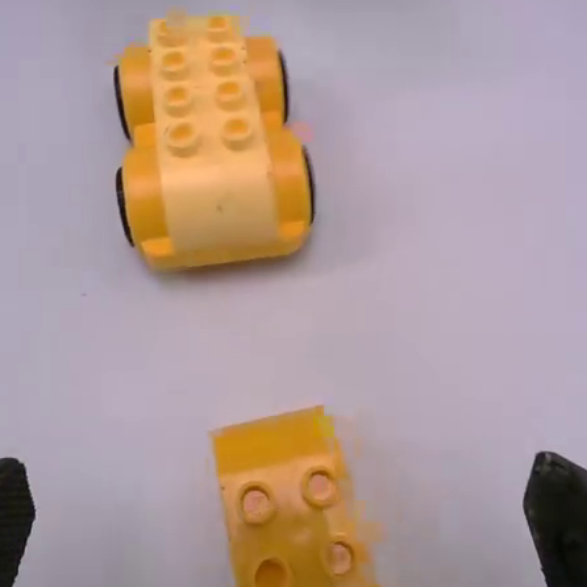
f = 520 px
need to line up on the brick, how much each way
right: 4 mm and down: 20 mm
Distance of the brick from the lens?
roughly 116 mm
